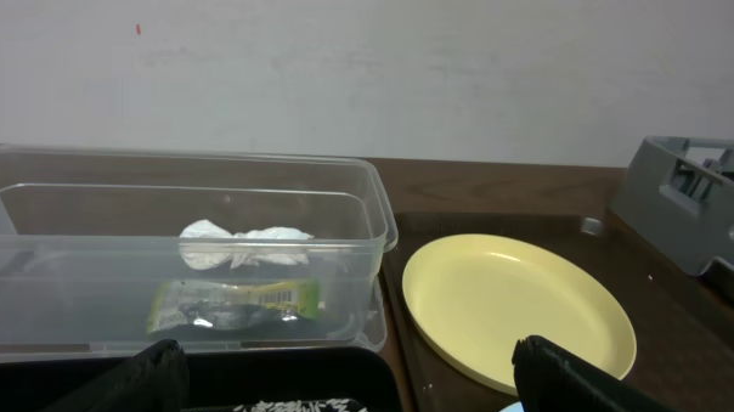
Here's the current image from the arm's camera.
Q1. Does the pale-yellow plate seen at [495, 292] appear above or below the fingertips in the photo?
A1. In the photo, the pale-yellow plate seen at [495, 292] is above the fingertips.

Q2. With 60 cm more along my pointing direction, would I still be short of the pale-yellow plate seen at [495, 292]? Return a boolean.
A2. False

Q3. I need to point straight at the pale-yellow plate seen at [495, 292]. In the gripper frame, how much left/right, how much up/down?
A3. It's 134 mm right and 146 mm down.

